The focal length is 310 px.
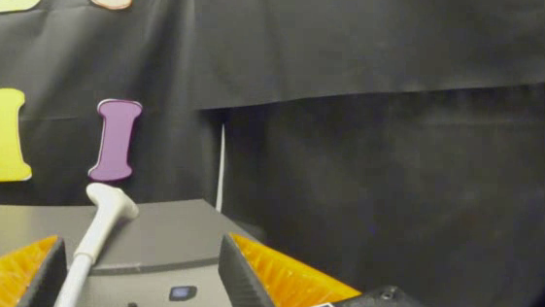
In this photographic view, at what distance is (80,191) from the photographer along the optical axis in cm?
80.1

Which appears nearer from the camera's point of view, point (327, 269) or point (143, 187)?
point (327, 269)

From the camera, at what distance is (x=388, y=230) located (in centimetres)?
52.9

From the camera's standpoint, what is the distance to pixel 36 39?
66.3 centimetres

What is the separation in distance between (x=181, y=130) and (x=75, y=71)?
388 mm

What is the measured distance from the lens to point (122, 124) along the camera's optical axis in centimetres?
85.6

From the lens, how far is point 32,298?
7.4cm

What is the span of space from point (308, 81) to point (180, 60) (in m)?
0.526

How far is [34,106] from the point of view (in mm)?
680

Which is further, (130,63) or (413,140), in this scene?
(130,63)

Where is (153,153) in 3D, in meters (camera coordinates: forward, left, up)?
(0.930, 0.368, -0.001)

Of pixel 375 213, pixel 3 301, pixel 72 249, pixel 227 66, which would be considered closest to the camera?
pixel 3 301

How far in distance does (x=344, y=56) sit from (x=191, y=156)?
0.631 meters

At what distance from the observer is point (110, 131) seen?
835 mm

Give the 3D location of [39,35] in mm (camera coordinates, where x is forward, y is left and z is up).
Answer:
(667, 661, 402)

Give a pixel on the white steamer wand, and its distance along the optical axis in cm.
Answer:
(86, 258), 34.8 cm

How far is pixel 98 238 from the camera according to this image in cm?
39.4

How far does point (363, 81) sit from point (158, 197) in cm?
76.5
